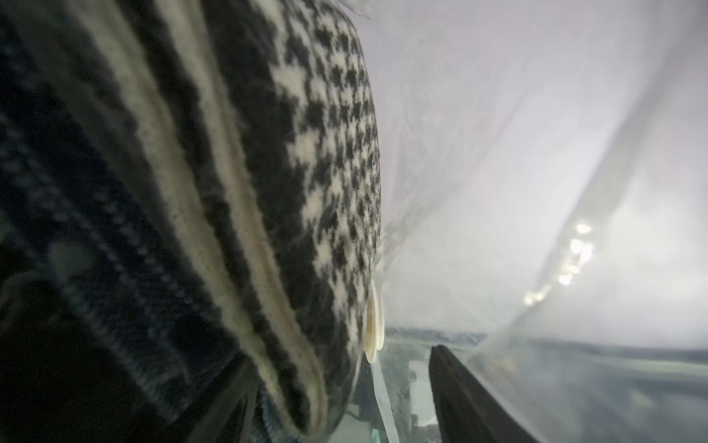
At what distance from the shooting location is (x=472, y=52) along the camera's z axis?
0.41 m

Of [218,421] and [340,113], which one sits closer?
[218,421]

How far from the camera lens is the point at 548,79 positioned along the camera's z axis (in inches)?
15.99

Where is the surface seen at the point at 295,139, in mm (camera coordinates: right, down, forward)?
(-18, -24, 80)

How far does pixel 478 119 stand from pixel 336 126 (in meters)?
0.43

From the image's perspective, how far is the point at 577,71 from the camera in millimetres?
394

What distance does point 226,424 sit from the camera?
0.226 ft

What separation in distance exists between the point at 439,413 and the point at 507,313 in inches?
26.36

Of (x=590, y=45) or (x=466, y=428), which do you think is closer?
(x=466, y=428)

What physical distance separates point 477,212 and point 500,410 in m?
0.52

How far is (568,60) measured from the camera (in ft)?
1.28

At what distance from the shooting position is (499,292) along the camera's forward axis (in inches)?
23.72

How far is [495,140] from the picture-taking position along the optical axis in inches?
18.16

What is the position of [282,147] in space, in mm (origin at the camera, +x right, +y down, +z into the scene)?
(-20, -20, 74)

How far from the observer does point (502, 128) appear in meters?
0.45

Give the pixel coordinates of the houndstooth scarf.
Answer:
(229, 191)

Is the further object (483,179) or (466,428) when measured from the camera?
(483,179)

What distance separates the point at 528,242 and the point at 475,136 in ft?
0.83
